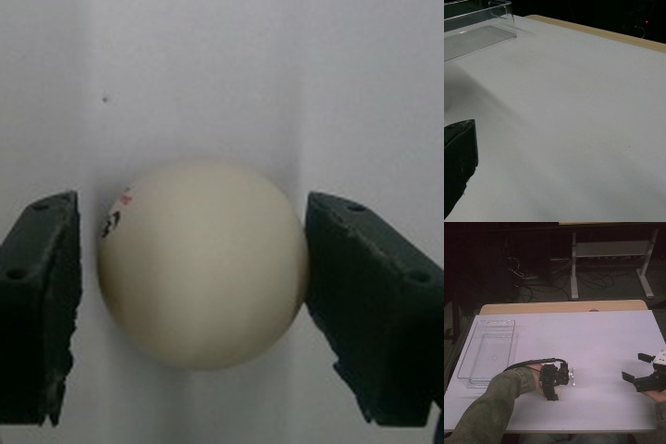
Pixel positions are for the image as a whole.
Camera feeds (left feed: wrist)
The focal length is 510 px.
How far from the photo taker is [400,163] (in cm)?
12.5

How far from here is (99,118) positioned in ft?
0.374

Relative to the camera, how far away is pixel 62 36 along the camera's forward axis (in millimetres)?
109

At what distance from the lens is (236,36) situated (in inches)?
4.45

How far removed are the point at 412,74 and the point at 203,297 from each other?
0.076m

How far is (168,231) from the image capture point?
0.079 metres

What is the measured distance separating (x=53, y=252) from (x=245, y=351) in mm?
34

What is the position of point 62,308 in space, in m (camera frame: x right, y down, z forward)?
(-0.025, 0.014, 0.078)

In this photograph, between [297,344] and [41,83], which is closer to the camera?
[41,83]

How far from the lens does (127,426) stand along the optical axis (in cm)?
13.5

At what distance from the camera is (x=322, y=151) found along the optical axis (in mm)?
122

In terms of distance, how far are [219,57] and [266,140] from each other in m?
0.022

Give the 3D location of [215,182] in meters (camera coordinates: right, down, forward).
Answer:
(-0.001, -0.007, 0.085)

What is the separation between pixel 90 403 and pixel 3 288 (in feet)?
0.258

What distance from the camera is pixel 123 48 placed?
111 mm

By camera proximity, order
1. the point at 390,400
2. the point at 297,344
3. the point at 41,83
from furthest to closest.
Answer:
the point at 297,344, the point at 41,83, the point at 390,400

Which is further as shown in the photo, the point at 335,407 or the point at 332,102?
the point at 335,407
